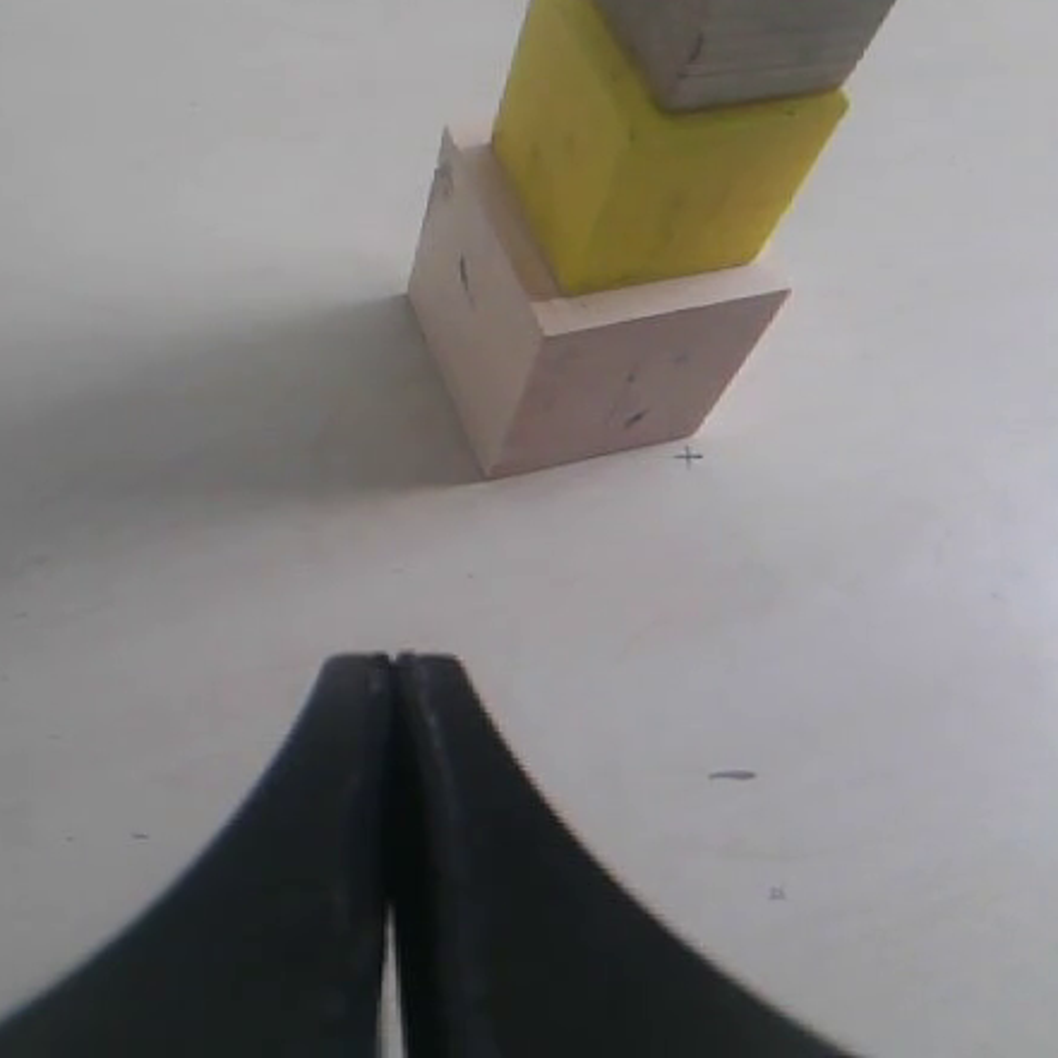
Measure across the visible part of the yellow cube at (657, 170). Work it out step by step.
Physical span ≈ 8.1 cm
Opposite edges: (505, 97), (774, 226)
Span in the image = √((774 − 505)² + (226 − 97)²) = 298 px
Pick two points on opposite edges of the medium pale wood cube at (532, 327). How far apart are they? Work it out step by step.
Physical span ≈ 10.7 cm
Opposite edges: (412, 271), (708, 410)
Span in the image = √((708 − 412)² + (410 − 271)²) = 327 px
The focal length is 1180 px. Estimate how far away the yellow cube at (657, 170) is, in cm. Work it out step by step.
Distance = focal length × physical span ÷ span in the image = 1180 × 8.1 ÷ 298 = 32.1 cm
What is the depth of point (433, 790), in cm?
8.9
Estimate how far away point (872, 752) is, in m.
0.346
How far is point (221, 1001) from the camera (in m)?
0.062
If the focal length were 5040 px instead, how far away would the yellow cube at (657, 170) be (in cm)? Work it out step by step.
Distance = focal length × physical span ÷ span in the image = 5040 × 8.1 ÷ 298 = 137.0 cm
